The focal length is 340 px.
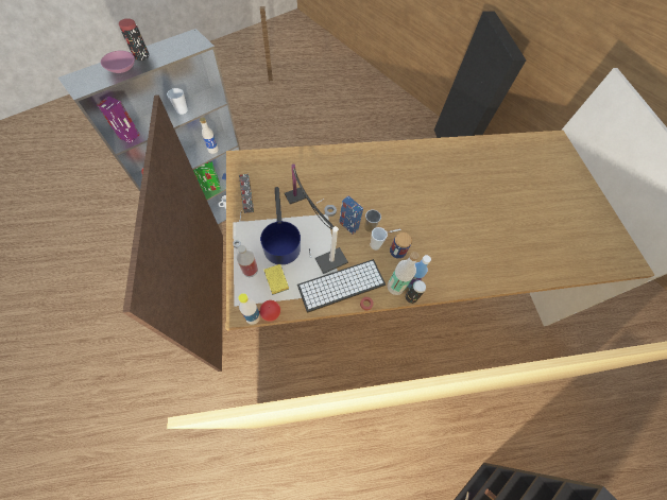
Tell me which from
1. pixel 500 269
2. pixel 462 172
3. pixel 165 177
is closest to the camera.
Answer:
pixel 165 177

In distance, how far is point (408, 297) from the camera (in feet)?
4.598

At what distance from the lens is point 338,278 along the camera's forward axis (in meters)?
1.444

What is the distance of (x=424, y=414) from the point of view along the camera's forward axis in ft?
6.604

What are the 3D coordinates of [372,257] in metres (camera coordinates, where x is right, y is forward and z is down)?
(0.176, 1.521, 0.033)

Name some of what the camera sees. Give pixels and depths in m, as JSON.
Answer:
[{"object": "pot", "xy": [280, 238], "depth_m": 1.534}, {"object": "bottle", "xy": [403, 274], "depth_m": 1.274}, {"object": "box", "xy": [351, 214], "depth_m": 1.463}]

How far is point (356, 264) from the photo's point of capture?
1484 mm

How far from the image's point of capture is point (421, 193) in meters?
1.708

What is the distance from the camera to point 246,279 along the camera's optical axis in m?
1.435

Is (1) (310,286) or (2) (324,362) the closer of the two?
(1) (310,286)

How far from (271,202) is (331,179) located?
32.9 cm

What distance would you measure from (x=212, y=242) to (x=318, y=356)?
3.238 ft

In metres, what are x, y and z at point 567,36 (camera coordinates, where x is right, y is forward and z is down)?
(1.479, 2.123, -1.348)

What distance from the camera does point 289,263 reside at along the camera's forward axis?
58.32 inches

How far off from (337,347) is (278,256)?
100.9 cm

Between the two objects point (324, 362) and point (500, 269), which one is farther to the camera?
point (324, 362)

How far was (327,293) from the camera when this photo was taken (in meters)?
1.412

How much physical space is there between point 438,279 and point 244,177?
3.359 feet
